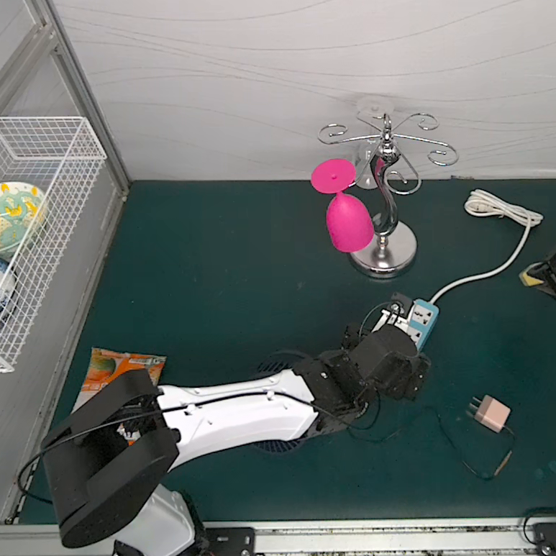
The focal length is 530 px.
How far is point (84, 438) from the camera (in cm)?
45.7
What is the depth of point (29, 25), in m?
0.925
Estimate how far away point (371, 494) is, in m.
0.814
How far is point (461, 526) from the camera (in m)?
0.785
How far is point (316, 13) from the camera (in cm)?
95.6
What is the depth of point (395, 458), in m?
0.849
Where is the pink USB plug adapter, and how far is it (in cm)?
(489, 410), 86.5 cm
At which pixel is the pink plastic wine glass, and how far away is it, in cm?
(349, 224), 93.3 cm
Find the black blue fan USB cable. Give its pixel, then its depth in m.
(436, 411), 0.885 m
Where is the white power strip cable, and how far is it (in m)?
(478, 203), 1.159 m
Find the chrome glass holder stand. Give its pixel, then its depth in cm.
(385, 169), 93.5 cm
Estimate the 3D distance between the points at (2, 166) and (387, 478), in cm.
75.9
